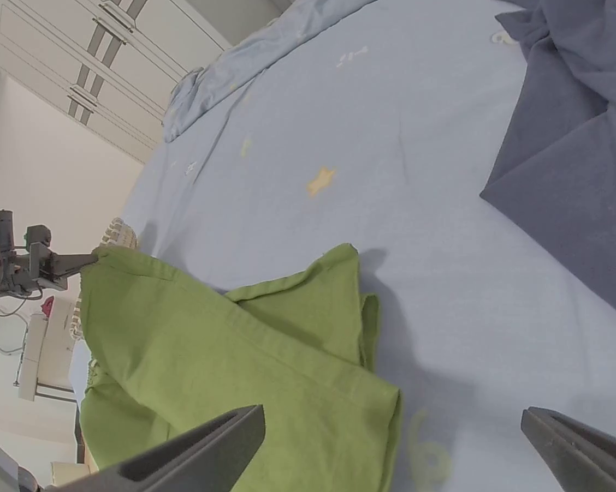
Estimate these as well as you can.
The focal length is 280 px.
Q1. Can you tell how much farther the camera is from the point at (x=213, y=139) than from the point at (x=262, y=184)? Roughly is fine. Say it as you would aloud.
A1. Two hundred fifty-seven millimetres.

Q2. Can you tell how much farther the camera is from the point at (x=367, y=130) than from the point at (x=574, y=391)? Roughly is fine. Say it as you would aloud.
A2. One hundred seventy-eight millimetres.

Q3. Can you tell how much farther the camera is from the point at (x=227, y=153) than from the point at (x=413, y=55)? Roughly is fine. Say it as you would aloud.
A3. Two hundred four millimetres.

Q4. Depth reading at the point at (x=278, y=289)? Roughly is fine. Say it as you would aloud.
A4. Two hundred six millimetres.

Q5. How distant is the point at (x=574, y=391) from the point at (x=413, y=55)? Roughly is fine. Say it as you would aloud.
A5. Three hundred thirty-six millimetres.

